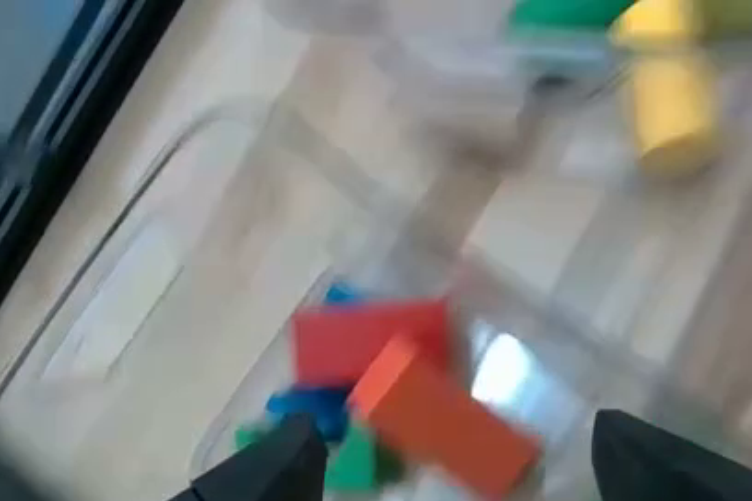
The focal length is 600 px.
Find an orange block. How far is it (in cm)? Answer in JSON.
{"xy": [428, 420], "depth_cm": 21.8}
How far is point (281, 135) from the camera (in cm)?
31.7
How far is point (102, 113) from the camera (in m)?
0.35
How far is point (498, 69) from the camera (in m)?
0.29
